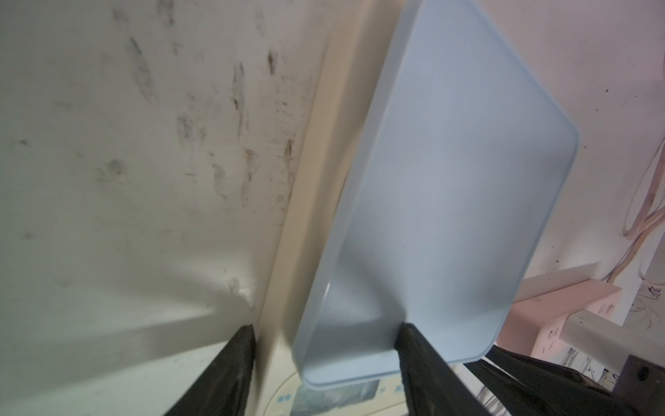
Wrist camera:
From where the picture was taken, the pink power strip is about 192 mm away.
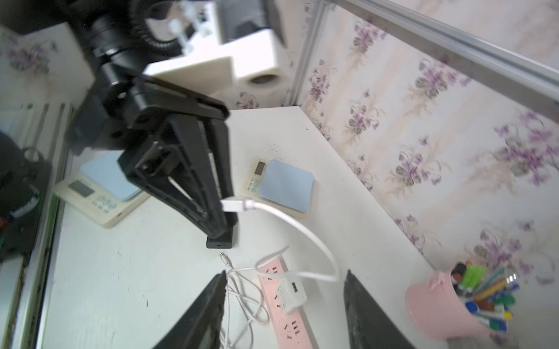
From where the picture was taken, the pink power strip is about 306 mm away.
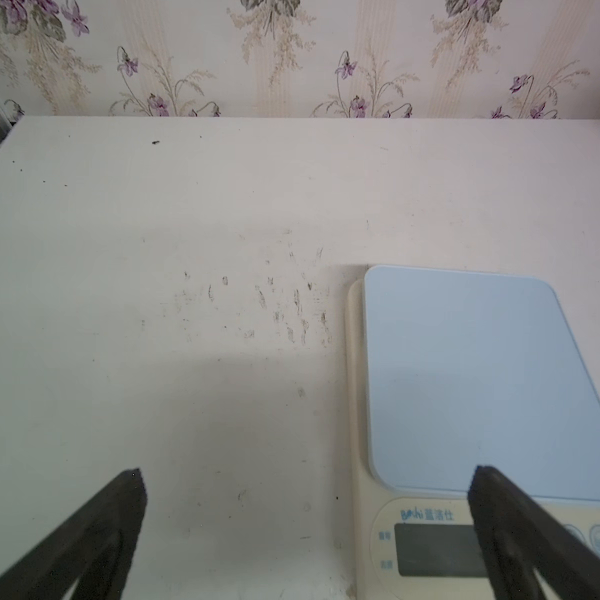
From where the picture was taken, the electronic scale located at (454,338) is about 196 mm away.
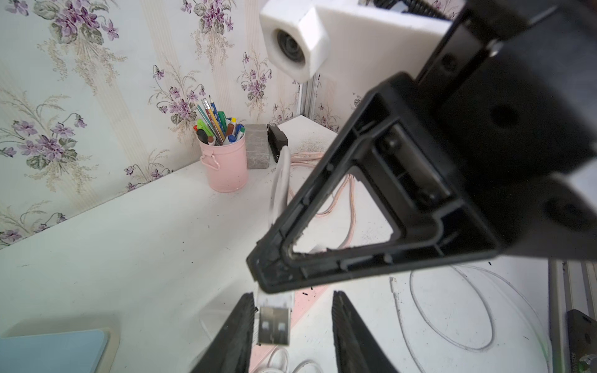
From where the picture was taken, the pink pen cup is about 411 mm away.
